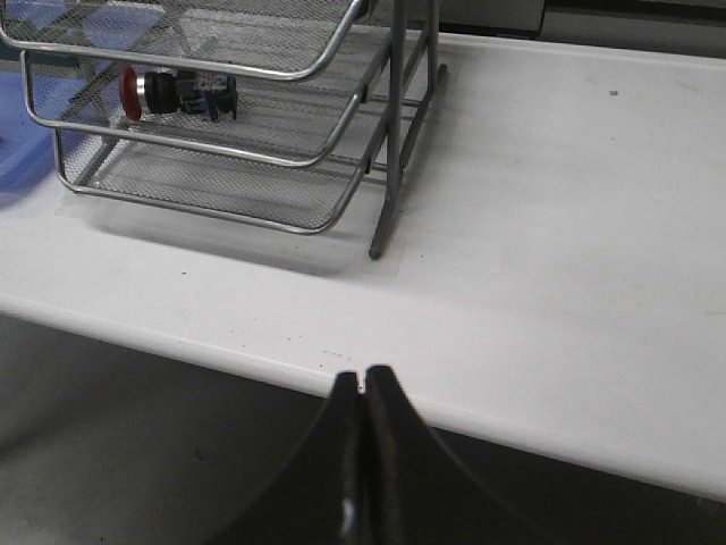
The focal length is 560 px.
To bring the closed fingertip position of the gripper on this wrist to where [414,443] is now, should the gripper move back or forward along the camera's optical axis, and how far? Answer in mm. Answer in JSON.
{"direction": "back", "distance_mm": 35}

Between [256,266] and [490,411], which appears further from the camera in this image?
[256,266]

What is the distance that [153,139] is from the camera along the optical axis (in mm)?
386

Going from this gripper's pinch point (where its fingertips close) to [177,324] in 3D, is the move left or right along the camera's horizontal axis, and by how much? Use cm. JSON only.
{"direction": "left", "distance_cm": 13.6}

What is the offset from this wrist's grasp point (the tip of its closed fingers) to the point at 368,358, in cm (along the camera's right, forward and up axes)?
(0.3, 26.7, -3.6)

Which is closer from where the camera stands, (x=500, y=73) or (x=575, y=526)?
(x=500, y=73)

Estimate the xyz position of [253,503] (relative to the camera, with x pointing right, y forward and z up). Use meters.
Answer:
(-0.013, 0.070, -0.030)

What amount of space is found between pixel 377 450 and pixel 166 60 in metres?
0.321

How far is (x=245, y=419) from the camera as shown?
3.886 feet

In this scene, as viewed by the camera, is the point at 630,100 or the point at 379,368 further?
the point at 630,100

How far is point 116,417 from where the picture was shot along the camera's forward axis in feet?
3.972

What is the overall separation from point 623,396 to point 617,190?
0.198 metres

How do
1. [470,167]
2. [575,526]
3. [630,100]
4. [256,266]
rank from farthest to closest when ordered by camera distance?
[575,526] → [630,100] → [470,167] → [256,266]

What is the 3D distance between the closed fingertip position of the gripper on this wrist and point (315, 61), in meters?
0.252

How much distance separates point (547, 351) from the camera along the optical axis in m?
0.381

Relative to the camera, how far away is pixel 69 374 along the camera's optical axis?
4.217 ft

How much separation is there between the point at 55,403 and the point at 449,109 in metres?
1.120

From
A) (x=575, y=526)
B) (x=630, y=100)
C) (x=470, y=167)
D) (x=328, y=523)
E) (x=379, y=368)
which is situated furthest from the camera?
(x=575, y=526)

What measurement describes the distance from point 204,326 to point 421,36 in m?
0.335

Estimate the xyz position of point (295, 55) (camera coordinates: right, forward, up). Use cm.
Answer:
(-3.8, 33.8, 12.3)

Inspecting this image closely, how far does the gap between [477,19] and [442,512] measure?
682 millimetres

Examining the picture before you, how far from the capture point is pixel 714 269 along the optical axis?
0.421 m

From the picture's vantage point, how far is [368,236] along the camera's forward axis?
458 mm

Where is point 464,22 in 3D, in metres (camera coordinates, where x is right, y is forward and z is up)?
(0.124, 0.666, 0.281)

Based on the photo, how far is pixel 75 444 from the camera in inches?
46.39

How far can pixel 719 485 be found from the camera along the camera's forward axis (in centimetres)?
32.2

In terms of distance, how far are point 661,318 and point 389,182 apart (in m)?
0.223
